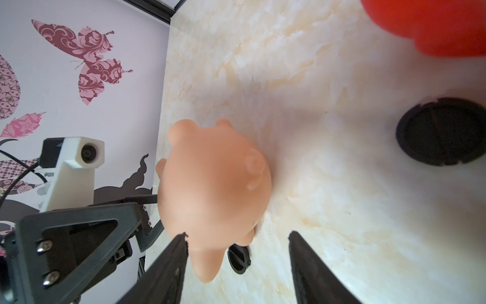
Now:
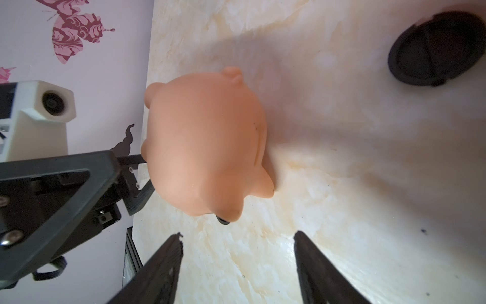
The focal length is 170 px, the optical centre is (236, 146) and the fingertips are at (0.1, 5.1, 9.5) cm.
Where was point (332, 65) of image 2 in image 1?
[340, 128]
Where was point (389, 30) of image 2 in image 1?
[395, 103]
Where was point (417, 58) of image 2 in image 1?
[426, 136]
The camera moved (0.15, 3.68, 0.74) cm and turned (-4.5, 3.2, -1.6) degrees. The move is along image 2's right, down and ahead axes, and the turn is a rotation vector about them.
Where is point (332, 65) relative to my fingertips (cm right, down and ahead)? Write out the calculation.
Same point in image 1: (340, 128)
Lens distortion: small, but non-square pixels can throw off triangulation
Depth ≈ 13.4 cm
Right of the camera ≈ 7.6 cm
Down from the camera ≈ -5.9 cm
Offset = (right, down, depth) - fingertips = (7.6, -5.9, 13.4) - (0.1, 5.1, 9.5) = (7.5, -11.0, 3.9) cm
Between the fingers? no
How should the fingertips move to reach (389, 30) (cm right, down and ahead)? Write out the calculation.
Same point in image 1: (395, 103)
Lens distortion: small
With the camera's turn undone = (395, 103) rotated by (4.5, -3.2, 1.6) degrees = (382, 95)
Disparity in y = 95 - 30 = 65 px
Pixels from centre = 95 - 146 = -51 px
Depth = (focal length * move down - pixels from centre * move ahead) / disparity = (170 * 3.68 - (-51) * 0.74) / 65 = (625.6 - (-37.74)) / 65 = 663.34 / 65 = 10.2 cm
Right of the camera ≈ 9.2 cm
Down from the camera ≈ -6.5 cm
Offset = (right, down, depth) - fingertips = (9.2, -6.5, 10.2) - (0.1, 5.1, 9.5) = (9.1, -11.6, 0.7) cm
Between the fingers? no
